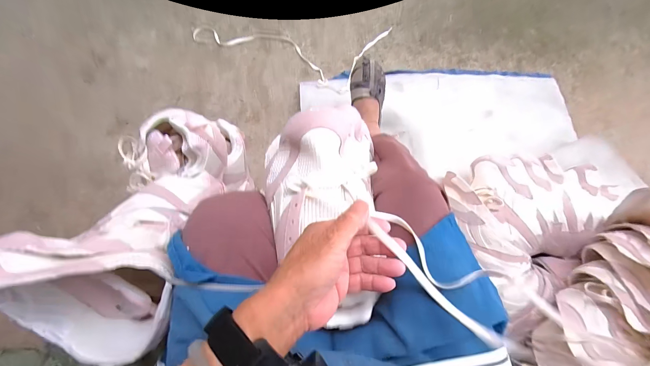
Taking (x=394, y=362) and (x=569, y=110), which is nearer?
(x=394, y=362)

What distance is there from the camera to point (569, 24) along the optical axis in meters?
0.991

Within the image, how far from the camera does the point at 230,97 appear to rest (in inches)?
32.64

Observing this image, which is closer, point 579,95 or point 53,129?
point 53,129

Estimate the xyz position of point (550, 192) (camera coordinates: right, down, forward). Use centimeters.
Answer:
(47.4, 2.0, 61.5)

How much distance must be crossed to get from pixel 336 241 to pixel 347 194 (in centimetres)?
9.3

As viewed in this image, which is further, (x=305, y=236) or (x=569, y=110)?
(x=569, y=110)

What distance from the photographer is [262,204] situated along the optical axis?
0.349 m

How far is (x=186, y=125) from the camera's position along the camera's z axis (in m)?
0.439

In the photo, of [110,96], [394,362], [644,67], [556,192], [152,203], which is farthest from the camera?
[644,67]

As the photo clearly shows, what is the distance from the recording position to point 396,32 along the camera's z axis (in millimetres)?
945

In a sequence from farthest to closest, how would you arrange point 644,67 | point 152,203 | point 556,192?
point 644,67 > point 556,192 > point 152,203

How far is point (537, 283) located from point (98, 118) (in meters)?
1.115

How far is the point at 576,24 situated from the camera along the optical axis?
0.994m

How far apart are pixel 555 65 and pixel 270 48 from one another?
88.8 centimetres

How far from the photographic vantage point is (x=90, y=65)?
87.0cm

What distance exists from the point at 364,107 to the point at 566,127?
24.08 inches

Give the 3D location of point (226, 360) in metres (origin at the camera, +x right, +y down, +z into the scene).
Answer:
(-0.064, 0.115, 0.190)

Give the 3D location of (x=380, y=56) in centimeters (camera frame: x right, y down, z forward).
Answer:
(17.3, -39.1, 90.4)

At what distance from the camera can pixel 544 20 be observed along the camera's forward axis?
1.003 meters

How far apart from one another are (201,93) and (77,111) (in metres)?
0.325

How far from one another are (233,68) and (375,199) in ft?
2.294

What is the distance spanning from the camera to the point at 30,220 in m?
0.790
